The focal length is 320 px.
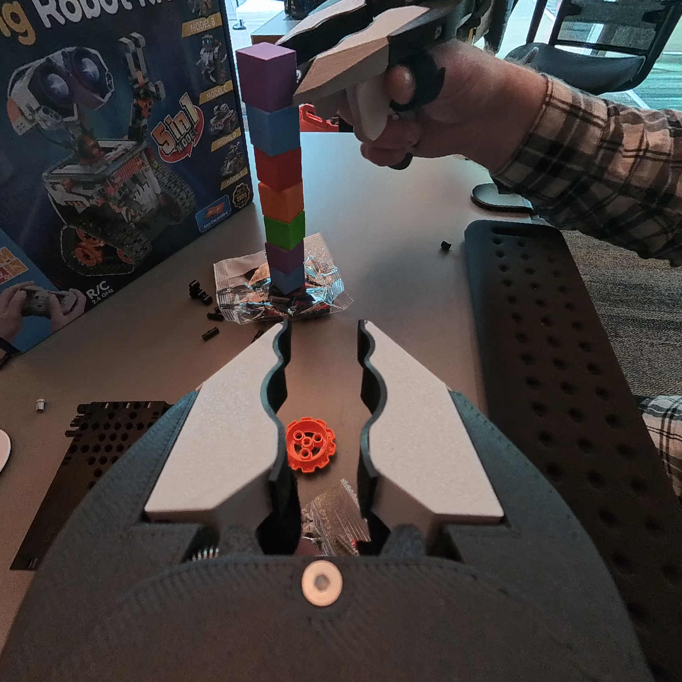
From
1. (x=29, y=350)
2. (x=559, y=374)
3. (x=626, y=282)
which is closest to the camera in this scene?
(x=559, y=374)

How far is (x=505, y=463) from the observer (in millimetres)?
73

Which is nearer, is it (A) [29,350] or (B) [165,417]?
(B) [165,417]

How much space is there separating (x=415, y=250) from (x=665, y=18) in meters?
2.04

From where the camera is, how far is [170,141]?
1.017ft

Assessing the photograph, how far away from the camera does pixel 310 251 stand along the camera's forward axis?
36.4 centimetres

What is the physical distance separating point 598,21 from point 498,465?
249.2 cm

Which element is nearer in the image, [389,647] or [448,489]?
[389,647]

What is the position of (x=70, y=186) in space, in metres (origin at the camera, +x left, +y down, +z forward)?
(0.220, -0.124, 0.258)

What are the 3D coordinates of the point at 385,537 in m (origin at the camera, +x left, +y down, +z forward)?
(-0.027, 0.120, 0.190)

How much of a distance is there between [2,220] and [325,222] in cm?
29.7

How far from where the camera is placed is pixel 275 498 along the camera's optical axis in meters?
0.07

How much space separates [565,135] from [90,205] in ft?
1.34

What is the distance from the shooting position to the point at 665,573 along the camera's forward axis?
0.555 ft

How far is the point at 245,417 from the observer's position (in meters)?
0.08

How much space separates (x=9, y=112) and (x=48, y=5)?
0.229 feet

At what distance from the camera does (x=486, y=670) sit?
0.04 m

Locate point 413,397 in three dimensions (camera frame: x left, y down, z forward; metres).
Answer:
(-0.020, 0.016, 0.091)

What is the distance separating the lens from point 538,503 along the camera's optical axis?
2.54 inches

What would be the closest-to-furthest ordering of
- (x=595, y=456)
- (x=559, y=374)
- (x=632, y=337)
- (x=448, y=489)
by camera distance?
(x=448, y=489), (x=595, y=456), (x=559, y=374), (x=632, y=337)

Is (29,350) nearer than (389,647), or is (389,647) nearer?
(389,647)

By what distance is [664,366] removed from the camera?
113.6cm

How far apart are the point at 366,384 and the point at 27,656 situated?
0.09m
